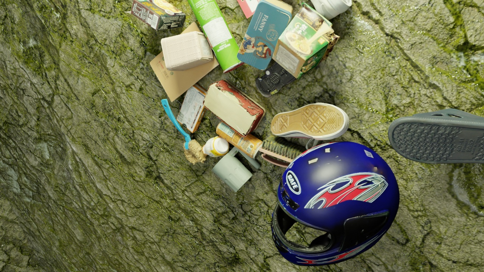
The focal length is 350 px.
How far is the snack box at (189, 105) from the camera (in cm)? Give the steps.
Endpoints: (201, 87), (186, 128)
Physical size ≈ 13.8 cm
Size in the image = √((201 - 186)² + (128 - 87)²) = 44 px
Depth = focal length · physical size / size in the image = 350 · 13.8 / 44 = 109.8 cm
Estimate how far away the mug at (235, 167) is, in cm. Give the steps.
Endpoints: (247, 155), (223, 181)
Physical size ≈ 11.1 cm
Size in the image = √((247 - 223)² + (181 - 155)²) = 35 px
Depth = focal length · physical size / size in the image = 350 · 11.1 / 35 = 111.0 cm
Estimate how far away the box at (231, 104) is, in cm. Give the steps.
Endpoints: (208, 88), (258, 124)
Physical size ≈ 17.6 cm
Size in the image = √((258 - 208)² + (124 - 88)²) = 62 px
Depth = focal length · physical size / size in the image = 350 · 17.6 / 62 = 99.4 cm
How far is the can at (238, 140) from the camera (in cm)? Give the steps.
Endpoints: (218, 123), (258, 150)
Physical size ≈ 14.5 cm
Size in the image = √((258 - 218)² + (150 - 123)²) = 48 px
Depth = focal length · physical size / size in the image = 350 · 14.5 / 48 = 105.7 cm
